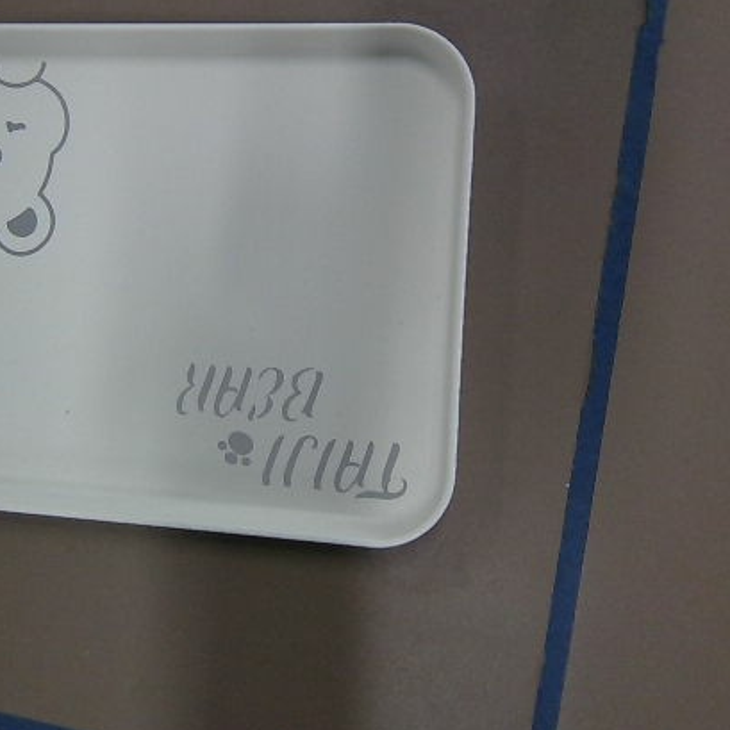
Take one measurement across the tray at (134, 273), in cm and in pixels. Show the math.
True size ≈ 22.3 cm
Opposite edges: (124, 519), (144, 25)
Size in the image = √((144 − 124)² + (519 − 25)²) = 494 px
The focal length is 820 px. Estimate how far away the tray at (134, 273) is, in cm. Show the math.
Depth = focal length × true size / size in the image = 820 × 22.3 / 494 = 37.0 cm
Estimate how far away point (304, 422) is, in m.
0.365
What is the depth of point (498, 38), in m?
0.353
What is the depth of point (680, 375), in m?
0.342
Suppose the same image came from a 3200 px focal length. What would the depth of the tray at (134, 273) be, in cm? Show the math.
Depth = focal length × true size / size in the image = 3200 × 22.3 / 494 = 144.5 cm
